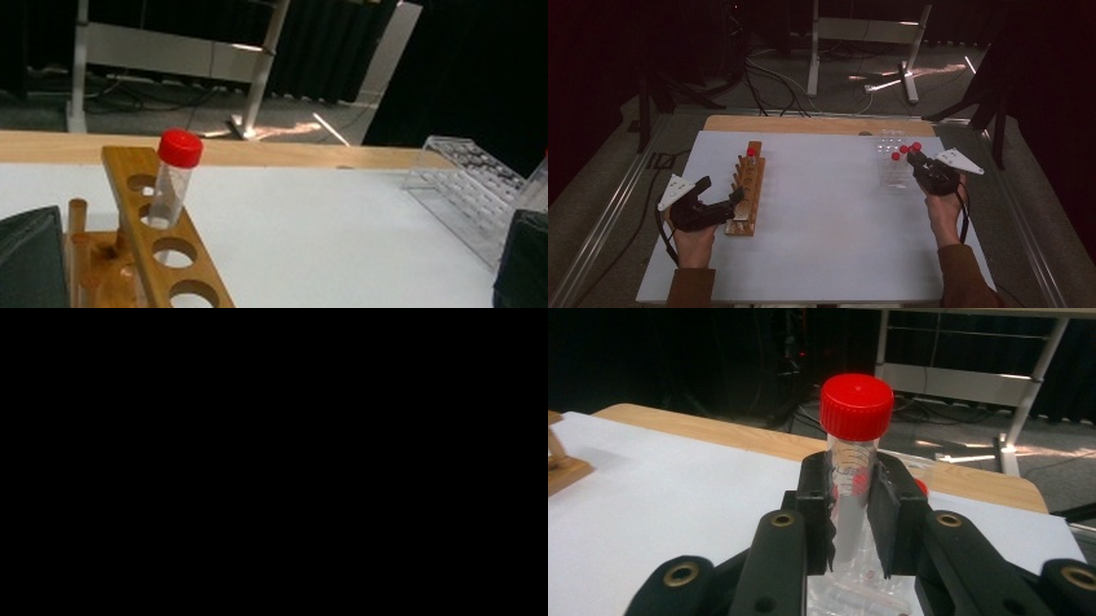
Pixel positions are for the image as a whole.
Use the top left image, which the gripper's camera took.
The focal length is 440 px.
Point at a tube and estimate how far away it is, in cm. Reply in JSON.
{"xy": [172, 182], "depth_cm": 21.7}
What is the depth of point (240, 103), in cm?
233.9
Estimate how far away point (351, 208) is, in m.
0.477
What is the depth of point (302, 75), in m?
2.522
